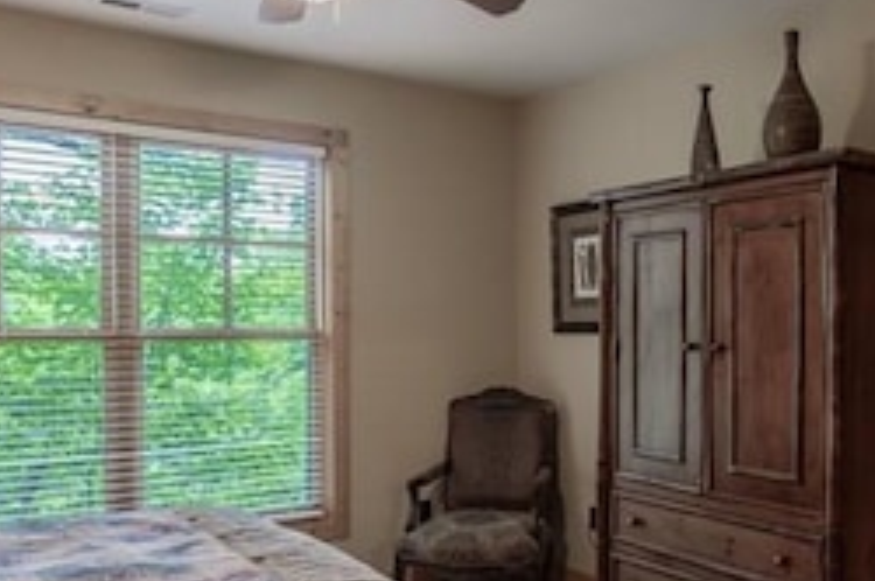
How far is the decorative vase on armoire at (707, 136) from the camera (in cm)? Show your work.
Endpoints: (705, 83), (705, 176)
True size ≈ 33.8 cm
Apparent size = 176 - 83 = 93 px
Focal length ≈ 940 px
Depth = focal length × true size / apparent size = 940 × 33.8 / 93 = 341.6 cm
